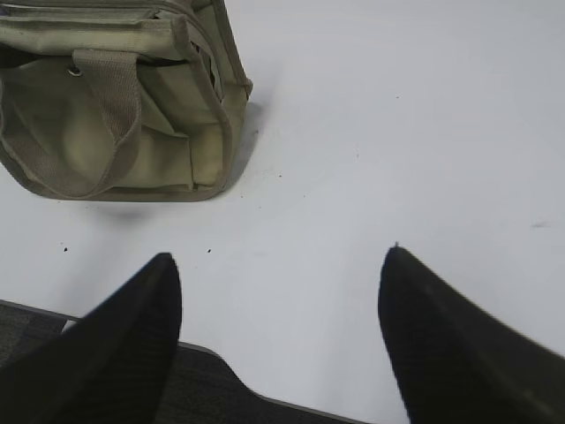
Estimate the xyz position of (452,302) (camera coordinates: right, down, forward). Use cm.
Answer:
(3.4, 2.2, 8.9)

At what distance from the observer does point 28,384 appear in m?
0.065

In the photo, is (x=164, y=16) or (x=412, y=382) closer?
(x=412, y=382)

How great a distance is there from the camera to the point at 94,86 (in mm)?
326

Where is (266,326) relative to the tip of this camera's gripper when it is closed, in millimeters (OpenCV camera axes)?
(-14, 80, 230)

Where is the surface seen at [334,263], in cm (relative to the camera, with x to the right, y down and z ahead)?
(4.3, 5.9, 37.6)

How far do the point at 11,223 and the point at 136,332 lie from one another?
0.439m

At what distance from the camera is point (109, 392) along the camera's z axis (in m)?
0.076

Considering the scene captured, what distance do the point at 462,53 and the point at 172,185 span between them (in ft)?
1.196

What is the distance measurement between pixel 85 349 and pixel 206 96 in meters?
0.308

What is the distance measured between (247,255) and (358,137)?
0.175m

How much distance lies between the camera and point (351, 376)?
12.64 inches

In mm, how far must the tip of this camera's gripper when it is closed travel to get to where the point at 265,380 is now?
236

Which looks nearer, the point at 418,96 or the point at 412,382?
the point at 412,382

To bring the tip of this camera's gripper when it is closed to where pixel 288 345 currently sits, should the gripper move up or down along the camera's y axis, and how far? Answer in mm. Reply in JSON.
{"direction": "down", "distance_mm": 92}

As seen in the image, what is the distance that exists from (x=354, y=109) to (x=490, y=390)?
1.451 feet

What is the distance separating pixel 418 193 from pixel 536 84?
0.195 meters

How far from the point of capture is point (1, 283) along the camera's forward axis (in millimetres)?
410

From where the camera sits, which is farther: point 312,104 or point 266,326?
point 312,104

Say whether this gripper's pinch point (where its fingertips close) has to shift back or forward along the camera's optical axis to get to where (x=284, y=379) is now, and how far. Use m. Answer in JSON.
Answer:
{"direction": "forward", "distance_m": 0.205}

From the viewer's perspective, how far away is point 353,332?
33.9 cm

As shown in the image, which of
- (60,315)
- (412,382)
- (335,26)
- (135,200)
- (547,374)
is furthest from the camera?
(335,26)

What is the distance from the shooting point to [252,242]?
1.309ft

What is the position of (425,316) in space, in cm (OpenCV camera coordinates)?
(2.9, 2.4, 8.8)

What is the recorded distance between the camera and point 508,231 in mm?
372

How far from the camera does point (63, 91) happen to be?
1.212 ft

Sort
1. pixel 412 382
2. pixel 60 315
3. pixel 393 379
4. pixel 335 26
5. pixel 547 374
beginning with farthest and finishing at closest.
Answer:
pixel 335 26 > pixel 60 315 > pixel 393 379 > pixel 412 382 > pixel 547 374
